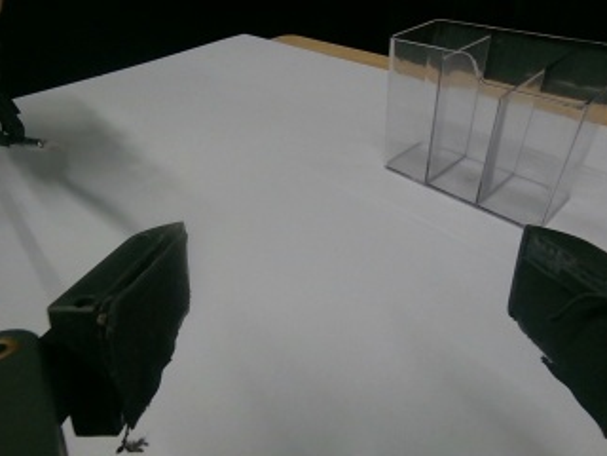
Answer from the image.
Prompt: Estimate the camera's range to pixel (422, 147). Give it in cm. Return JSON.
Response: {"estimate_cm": 30.0}

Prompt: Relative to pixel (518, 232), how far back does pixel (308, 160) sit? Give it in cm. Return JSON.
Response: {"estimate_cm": 8.9}

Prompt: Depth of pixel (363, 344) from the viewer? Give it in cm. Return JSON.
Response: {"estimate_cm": 20.9}

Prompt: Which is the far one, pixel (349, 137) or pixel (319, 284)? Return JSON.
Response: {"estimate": "pixel (349, 137)"}

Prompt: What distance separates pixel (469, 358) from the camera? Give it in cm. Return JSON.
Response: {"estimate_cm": 19.9}

